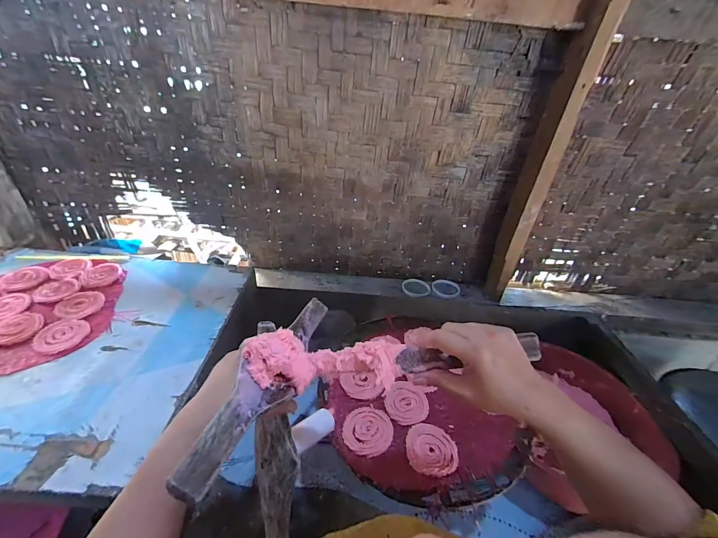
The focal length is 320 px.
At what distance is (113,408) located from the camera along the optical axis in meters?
0.50

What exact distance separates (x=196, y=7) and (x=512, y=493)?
1192mm

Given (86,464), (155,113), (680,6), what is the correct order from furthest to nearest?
(155,113) → (680,6) → (86,464)

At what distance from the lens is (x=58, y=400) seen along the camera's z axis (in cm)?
49.7

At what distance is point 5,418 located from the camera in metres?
0.47

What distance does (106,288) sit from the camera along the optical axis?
718mm

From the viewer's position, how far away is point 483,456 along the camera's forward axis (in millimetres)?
508

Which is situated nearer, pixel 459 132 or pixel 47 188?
pixel 459 132

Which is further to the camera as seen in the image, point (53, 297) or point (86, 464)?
point (53, 297)

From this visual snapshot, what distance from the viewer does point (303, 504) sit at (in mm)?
601

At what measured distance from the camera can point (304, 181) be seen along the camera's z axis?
89.9 centimetres

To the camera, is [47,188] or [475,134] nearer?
[475,134]

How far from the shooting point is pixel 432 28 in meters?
0.69

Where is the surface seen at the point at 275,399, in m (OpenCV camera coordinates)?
(-0.077, 0.120, 0.297)

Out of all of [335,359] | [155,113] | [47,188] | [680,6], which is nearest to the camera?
[335,359]

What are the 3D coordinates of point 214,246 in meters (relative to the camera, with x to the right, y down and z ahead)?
(-0.514, -0.079, 1.152)

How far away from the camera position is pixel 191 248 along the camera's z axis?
3.548 ft

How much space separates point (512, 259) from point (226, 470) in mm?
883

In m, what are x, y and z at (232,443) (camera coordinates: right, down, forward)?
(-0.096, 0.132, 0.245)

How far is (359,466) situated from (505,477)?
219 mm

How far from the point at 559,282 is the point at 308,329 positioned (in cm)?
104.8

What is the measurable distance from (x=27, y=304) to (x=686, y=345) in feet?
5.57

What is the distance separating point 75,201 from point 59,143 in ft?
0.59
